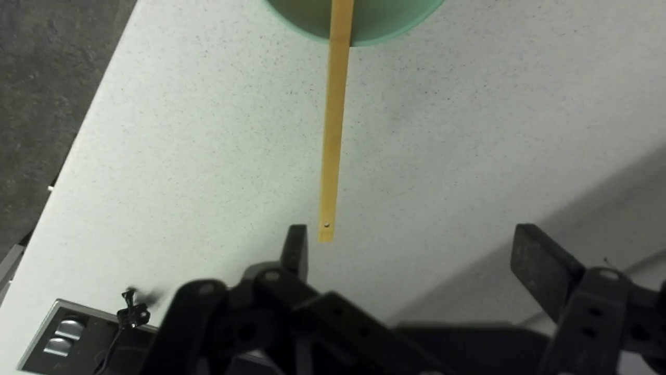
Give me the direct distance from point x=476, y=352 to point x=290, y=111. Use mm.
386 mm.
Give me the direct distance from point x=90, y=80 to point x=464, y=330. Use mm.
1606 mm.
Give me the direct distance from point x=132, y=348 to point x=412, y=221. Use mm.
614 mm.
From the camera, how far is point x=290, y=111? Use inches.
17.4 in.
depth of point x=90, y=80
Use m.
1.357 m.
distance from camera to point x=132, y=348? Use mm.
759 mm.
